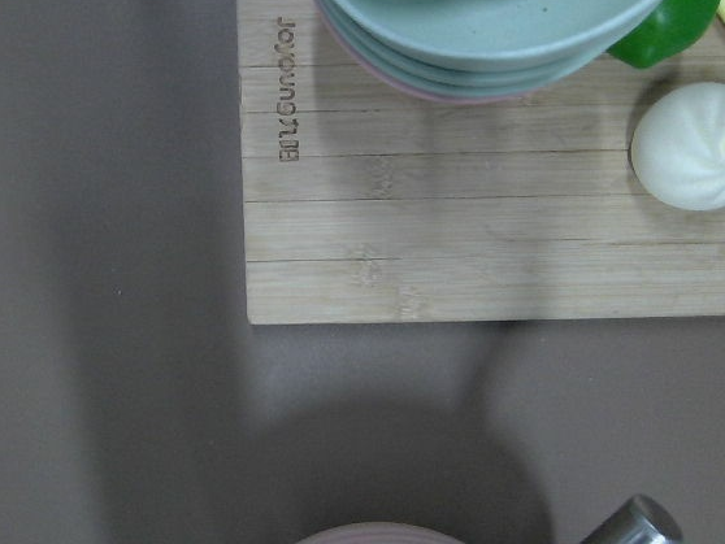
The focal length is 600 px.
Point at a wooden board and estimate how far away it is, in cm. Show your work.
Position in the image: (403, 209)
Opposite edges: (241, 130), (634, 124)
Apparent size = √((634 - 241)² + (130 - 124)²) = 393 px
Real size ≈ 19.9 cm
Depth = focal length · real size / apparent size = 600 · 19.9 / 393 = 30.4 cm
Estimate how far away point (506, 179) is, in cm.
30.8
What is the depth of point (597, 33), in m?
0.18
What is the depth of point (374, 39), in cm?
21.3
